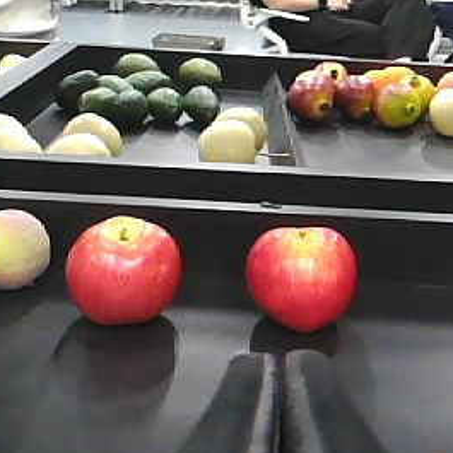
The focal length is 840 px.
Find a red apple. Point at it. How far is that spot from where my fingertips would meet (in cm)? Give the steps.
Where the fingertips would meet: pixel (278, 415), depth ≈ 12.0 cm
Red apple: pixel (300, 269), depth ≈ 71.0 cm
Ahead = object depth - fingertip depth = 71.0 - 12.0 = 59.0 cm
Right of the fingertips ≈ 1.8 cm
Down from the fingertips ≈ 2.4 cm
Total distance = √(ahead² + right² + down²) = √(59.0² + 1.8² + 2.4²) = 59.1 cm
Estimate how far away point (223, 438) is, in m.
0.090
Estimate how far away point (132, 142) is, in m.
1.254
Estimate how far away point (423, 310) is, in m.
0.801
